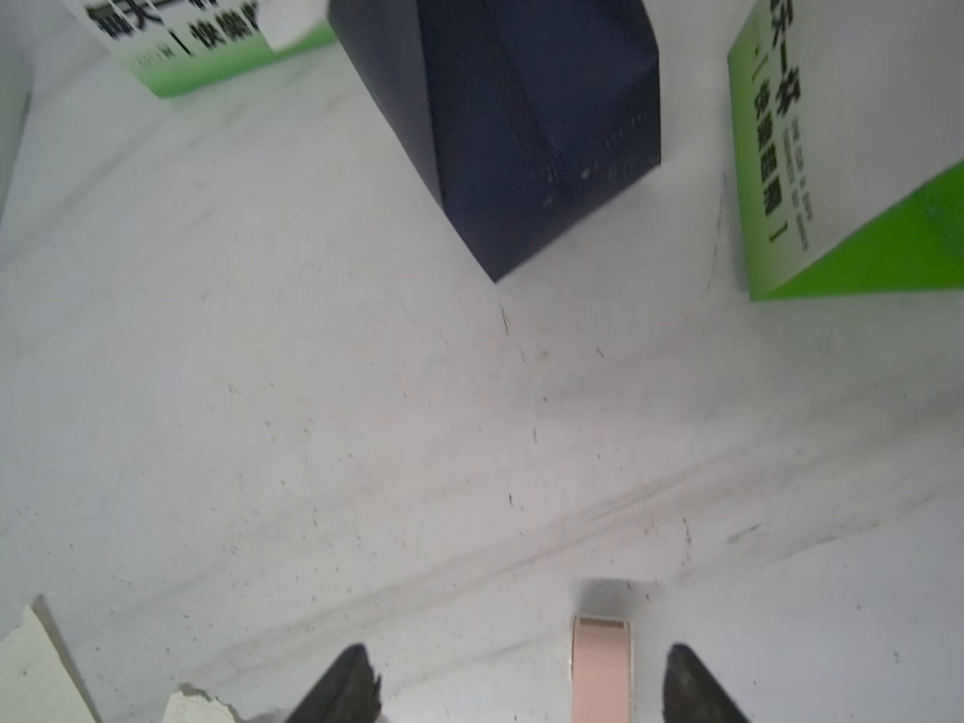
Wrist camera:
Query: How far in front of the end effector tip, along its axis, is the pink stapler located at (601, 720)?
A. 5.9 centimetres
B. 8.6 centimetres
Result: A
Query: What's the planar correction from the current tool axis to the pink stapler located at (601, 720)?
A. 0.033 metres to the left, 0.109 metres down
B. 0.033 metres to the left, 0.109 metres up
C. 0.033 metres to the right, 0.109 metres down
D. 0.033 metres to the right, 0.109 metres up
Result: C
